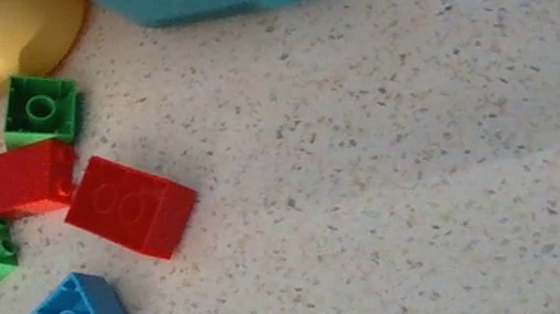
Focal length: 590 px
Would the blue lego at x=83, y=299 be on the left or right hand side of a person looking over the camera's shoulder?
Left
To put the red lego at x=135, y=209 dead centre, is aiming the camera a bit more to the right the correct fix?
No
